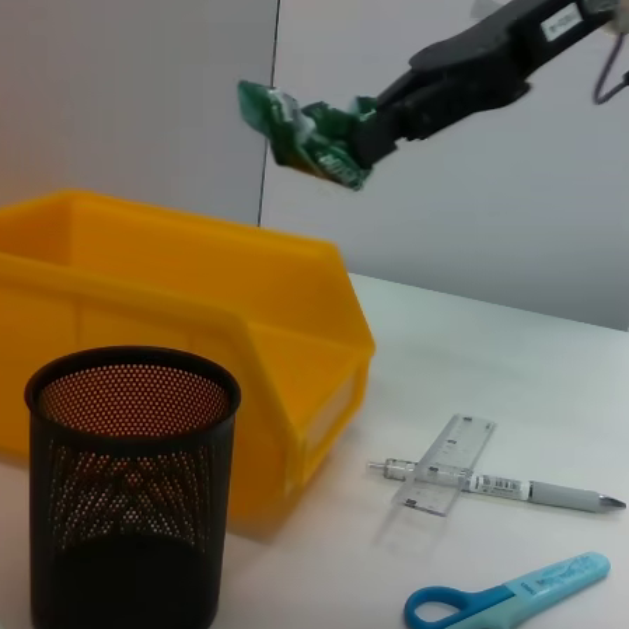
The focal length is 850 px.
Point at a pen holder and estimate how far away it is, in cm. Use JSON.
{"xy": [130, 422], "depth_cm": 38.7}
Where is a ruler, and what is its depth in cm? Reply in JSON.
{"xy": [433, 486], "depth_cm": 49.0}
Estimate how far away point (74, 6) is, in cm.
52.4
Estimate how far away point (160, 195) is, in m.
0.671
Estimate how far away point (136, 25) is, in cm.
59.1
